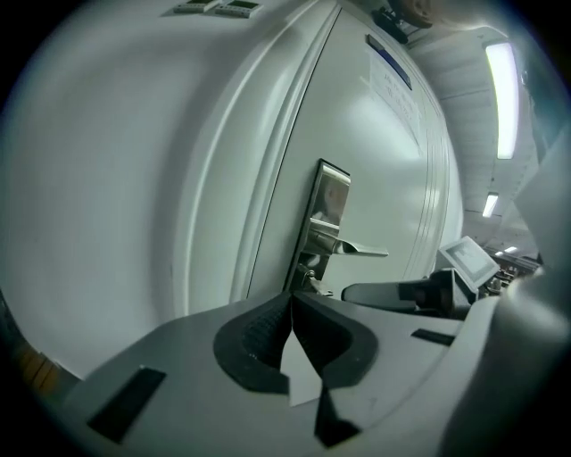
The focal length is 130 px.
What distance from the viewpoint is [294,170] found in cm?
19.8

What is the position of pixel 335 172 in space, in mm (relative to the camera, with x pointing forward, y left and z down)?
(215, -81, -92)

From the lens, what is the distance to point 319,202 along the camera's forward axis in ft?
0.693

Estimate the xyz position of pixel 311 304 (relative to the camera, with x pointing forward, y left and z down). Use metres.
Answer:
(0.084, -0.016, 0.054)

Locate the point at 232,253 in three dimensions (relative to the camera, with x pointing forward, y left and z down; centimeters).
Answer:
(17.7, 7.7, 3.7)

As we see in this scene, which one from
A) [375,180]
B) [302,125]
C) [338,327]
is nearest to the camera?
[338,327]

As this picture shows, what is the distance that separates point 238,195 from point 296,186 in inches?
3.50

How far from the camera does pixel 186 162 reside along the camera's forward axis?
4.93 inches

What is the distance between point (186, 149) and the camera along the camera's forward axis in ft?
0.401

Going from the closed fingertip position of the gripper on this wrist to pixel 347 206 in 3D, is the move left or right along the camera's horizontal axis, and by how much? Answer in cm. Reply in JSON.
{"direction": "right", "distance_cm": 10.8}

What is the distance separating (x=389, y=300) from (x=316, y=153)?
0.229m

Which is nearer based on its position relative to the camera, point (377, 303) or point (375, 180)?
point (377, 303)

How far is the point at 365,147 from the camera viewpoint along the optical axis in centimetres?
24.1

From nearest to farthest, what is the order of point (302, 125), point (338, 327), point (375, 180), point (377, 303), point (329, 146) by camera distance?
point (338, 327) < point (377, 303) < point (302, 125) < point (329, 146) < point (375, 180)

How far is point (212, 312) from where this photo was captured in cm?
6.6

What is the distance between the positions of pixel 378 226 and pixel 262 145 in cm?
30.8

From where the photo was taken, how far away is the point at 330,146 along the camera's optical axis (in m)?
0.212

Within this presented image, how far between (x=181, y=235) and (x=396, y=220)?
18.81 inches

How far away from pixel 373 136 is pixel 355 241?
248mm

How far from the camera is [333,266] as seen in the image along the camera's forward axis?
0.853 ft

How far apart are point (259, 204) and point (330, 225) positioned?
0.123 m

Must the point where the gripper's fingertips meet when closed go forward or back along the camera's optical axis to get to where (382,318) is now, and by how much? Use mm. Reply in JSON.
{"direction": "back", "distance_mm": 56}

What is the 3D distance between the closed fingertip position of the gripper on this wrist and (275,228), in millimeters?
110

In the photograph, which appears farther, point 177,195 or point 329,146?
point 329,146

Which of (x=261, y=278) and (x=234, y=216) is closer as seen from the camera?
(x=234, y=216)

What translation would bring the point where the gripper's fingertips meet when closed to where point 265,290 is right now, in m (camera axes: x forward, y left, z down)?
(0.104, 0.046, 0.055)

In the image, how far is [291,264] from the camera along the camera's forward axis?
22.2 centimetres
